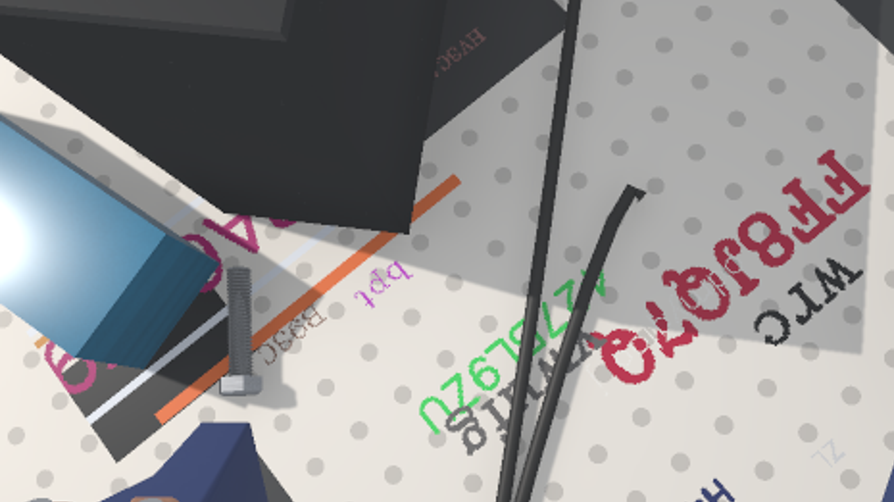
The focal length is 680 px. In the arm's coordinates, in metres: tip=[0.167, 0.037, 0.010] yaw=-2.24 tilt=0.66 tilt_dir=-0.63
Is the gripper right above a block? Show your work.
Block: pixel (87, 258)
Where the gripper would land if it went straight down: (560, 461)
Offset right in the picture ≈ -0.106 m
Offset up in the picture ≈ 0.045 m
Picture right, in the arm's axes = (cos(yaw), sin(yaw)) = (cos(-2.24), sin(-2.24)) = (-0.620, -0.784)
Picture up, in the arm's axes = (-sin(yaw), cos(yaw)) = (0.784, -0.620)
Move = offset right · picture right + offset up · picture up = -0.106 · (-0.620, -0.784) + 0.045 · (0.784, -0.620) = (0.101, 0.055) m
Goal = tip + move = (0.167, 0.037) + (0.101, 0.055) = (0.268, 0.092) m
Distance to move = √(0.101² + 0.055²) = 0.115 m
Lined up (within 0.02 m)? 0.115 ≥ 0.02, so no
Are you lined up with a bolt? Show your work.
Bolt: pixel (239, 337)
Where the gripper would land if it went straight down: (560, 461)
Offset right in the picture ≈ -0.079 m
Offset up in the picture ≈ 0.031 m
Picture right, in the arm's axes = (cos(yaw), sin(yaw)) = (cos(-2.24), sin(-2.24)) = (-0.620, -0.784)
Picture up, in the arm's axes = (-sin(yaw), cos(yaw)) = (0.784, -0.620)
Move = offset right · picture right + offset up · picture up = -0.079 · (-0.620, -0.784) + 0.031 · (0.784, -0.620) = (0.073, 0.043) m
Goal = tip + move = (0.167, 0.037) + (0.073, 0.043) = (0.240, 0.080) m
Distance to move = √(0.073² + 0.043²) = 0.085 m
Lined up (within 0.02 m)? 0.085 ≥ 0.02, so no
